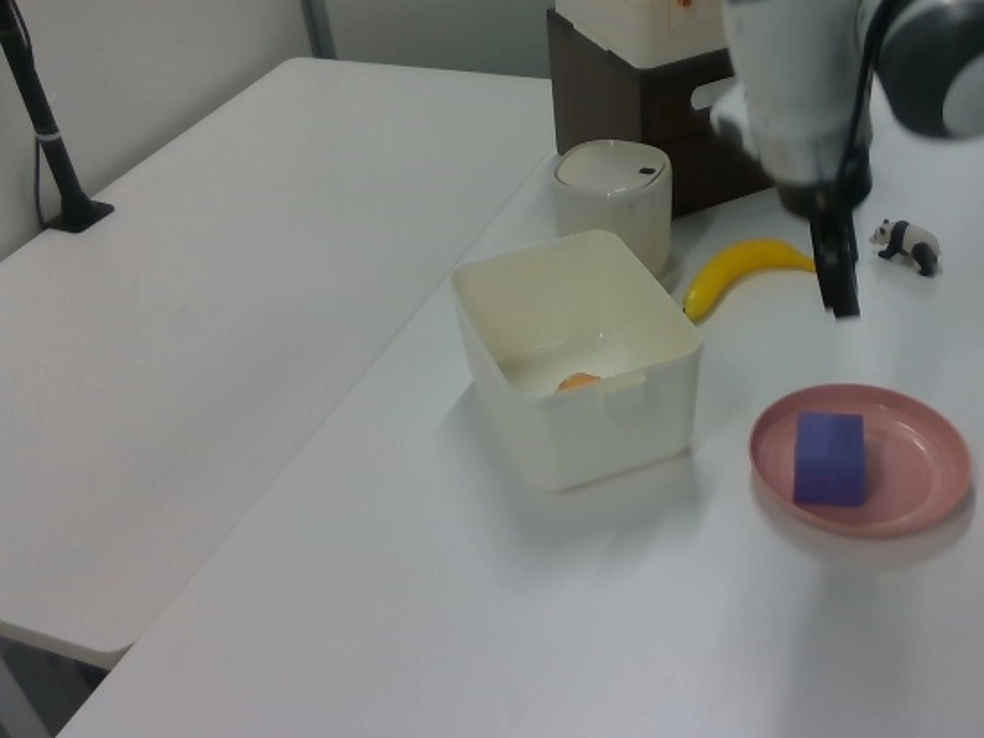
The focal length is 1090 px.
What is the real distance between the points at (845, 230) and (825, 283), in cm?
5.0
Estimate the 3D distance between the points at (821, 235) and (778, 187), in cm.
5.4
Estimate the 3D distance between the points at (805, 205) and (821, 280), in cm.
6.3
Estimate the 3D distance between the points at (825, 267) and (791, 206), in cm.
5.5
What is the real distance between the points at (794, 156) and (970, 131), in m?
0.143
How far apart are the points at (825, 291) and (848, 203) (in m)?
0.074
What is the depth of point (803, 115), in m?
0.772
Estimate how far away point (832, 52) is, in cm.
73.4
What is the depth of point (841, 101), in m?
0.771
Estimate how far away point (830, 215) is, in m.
0.858
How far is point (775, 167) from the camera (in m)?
0.827
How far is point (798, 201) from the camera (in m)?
0.854
